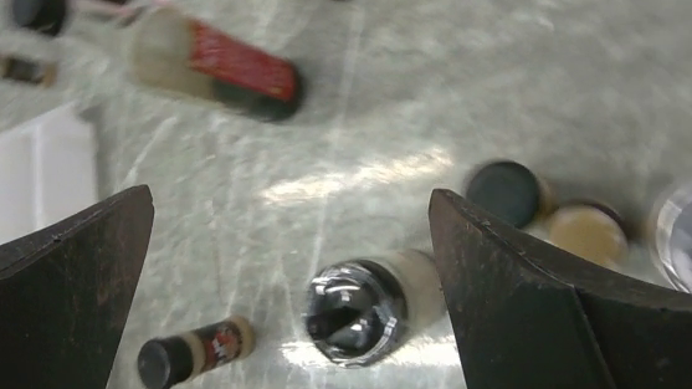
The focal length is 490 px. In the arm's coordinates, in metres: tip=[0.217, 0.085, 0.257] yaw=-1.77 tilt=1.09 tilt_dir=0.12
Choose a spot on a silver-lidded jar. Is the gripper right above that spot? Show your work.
Silver-lidded jar: pixel (365, 302)
Going straight down, the gripper lands at: (479, 201)
Offset right in the picture ≈ -0.040 m
Offset up in the picture ≈ -0.057 m
Picture right, in the arm's axes = (cos(yaw), sin(yaw)) = (cos(-1.77), sin(-1.77)) = (-0.198, -0.980)
Picture up, in the arm's axes = (-sin(yaw), cos(yaw)) = (0.980, -0.198)
Move = offset right × picture right + offset up × picture up = -0.040 × (-0.198, -0.980) + (-0.057) × (0.980, -0.198) = (-0.048, 0.050) m
Target = tip + move = (0.217, 0.085) + (-0.048, 0.050) = (0.169, 0.135) m
Distance to move = √((-0.048)² + 0.050²) = 0.069 m
Lined up (within 0.02 m)? 0.069 ≥ 0.02, so no
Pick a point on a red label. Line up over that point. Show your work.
Red label: pixel (219, 56)
Going straight down, the gripper lands at: (479, 201)
Offset right in the picture ≈ -0.146 m
Offset up in the picture ≈ 0.103 m
Picture right, in the arm's axes = (cos(yaw), sin(yaw)) = (cos(-1.77), sin(-1.77)) = (-0.198, -0.980)
Picture up, in the arm's axes = (-sin(yaw), cos(yaw)) = (0.980, -0.198)
Move = offset right × picture right + offset up × picture up = -0.146 × (-0.198, -0.980) + 0.103 × (0.980, -0.198) = (0.130, 0.123) m
Target = tip + move = (0.217, 0.085) + (0.130, 0.123) = (0.347, 0.208) m
Distance to move = √(0.130² + 0.123²) = 0.179 m
Lined up to begin with (within 0.02 m)? 0.179 ≥ 0.02, so no
